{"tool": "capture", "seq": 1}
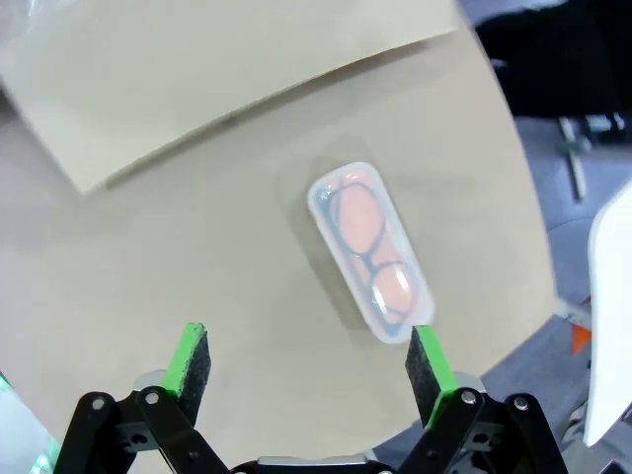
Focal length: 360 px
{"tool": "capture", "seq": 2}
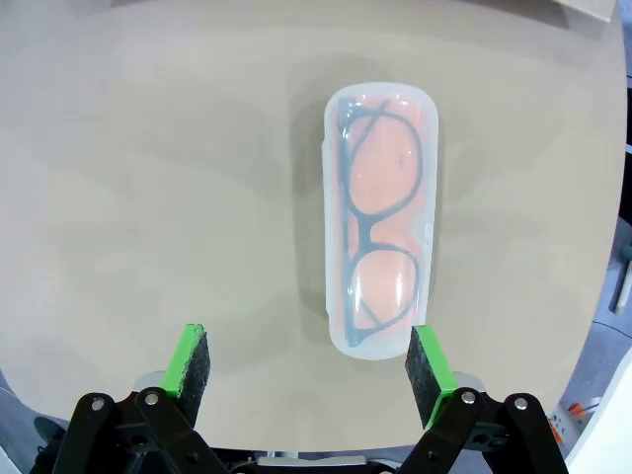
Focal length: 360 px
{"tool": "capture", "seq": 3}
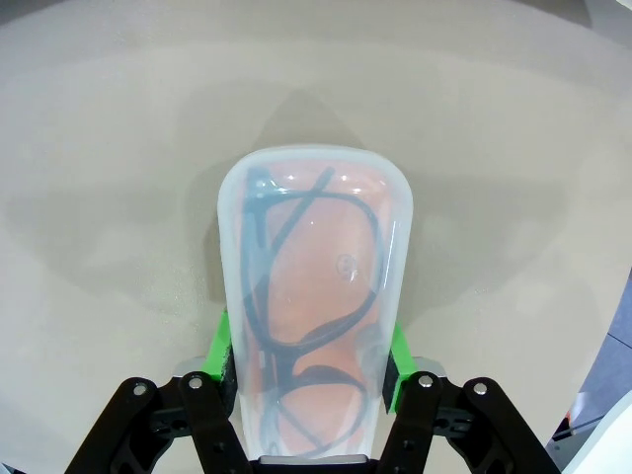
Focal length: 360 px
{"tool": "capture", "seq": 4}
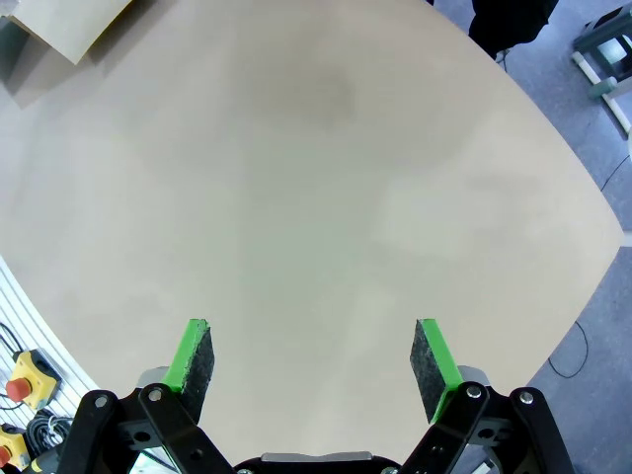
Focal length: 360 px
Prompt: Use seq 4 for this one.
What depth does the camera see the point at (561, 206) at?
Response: 34.1 cm.

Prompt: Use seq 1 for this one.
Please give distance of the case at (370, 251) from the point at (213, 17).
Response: Estimated: 22.1 cm.

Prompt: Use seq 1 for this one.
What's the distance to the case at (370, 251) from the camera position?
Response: Close to 30.7 cm.

